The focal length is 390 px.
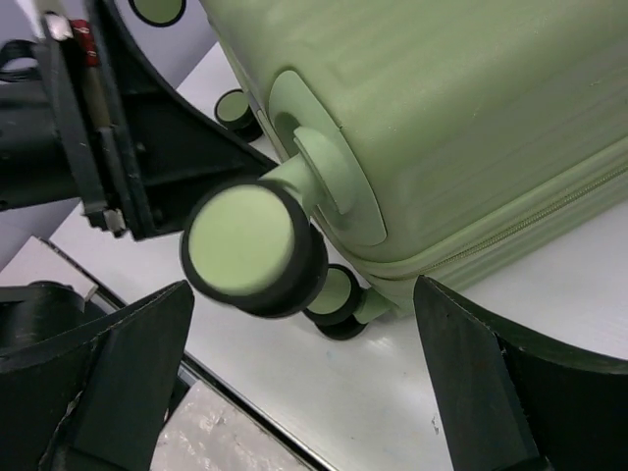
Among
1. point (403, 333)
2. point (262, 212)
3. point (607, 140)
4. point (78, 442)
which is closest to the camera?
point (78, 442)

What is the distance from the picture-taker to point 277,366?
1.203 feet

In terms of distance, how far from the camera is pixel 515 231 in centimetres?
25.9

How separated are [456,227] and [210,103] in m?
0.481

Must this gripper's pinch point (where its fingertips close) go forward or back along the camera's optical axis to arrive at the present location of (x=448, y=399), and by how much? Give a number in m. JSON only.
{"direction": "back", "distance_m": 0.036}

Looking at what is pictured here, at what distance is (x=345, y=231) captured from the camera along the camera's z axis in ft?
0.705

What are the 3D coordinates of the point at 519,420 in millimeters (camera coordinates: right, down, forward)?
(39, 35, 74)

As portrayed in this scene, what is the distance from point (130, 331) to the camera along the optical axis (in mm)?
101

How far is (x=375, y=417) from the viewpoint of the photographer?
0.320 m

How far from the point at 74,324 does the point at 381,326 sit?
0.888 ft

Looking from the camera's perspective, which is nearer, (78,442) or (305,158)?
(78,442)

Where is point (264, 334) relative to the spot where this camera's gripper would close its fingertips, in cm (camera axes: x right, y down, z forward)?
(-4.6, 7.6, 23.7)

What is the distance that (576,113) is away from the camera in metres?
0.189

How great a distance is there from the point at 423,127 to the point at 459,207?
6.5 centimetres

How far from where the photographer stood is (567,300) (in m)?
0.314

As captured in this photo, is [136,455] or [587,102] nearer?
[136,455]

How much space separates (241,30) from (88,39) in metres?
0.083

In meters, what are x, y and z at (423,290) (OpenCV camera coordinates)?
(0.039, 0.019, 0.139)

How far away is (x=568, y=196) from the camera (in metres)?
0.254

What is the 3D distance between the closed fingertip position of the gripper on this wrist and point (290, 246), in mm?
17

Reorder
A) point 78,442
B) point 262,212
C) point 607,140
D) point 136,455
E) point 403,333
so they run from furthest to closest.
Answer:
point 403,333 > point 607,140 > point 262,212 > point 136,455 > point 78,442

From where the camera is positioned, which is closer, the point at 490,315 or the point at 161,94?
the point at 490,315

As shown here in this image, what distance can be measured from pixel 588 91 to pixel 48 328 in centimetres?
39.6

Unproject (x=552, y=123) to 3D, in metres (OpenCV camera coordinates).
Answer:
(0.116, -0.056, 0.187)

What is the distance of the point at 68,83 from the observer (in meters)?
0.157

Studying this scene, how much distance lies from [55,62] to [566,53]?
20.9 cm

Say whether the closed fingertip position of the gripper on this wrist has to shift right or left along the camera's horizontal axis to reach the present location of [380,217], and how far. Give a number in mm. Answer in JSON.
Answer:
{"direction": "right", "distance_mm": 37}
